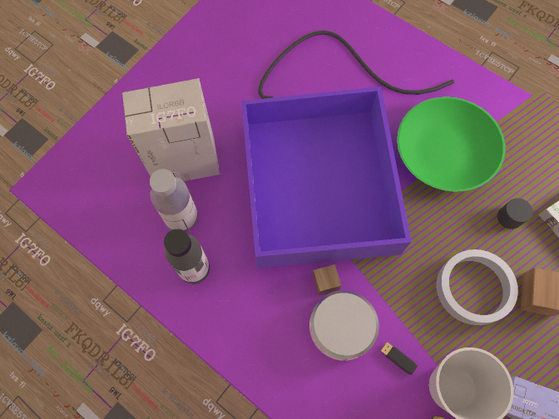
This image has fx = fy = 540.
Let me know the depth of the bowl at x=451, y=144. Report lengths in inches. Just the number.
31.2
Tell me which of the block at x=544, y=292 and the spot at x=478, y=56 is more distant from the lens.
spot at x=478, y=56
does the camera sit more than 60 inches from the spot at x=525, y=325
No
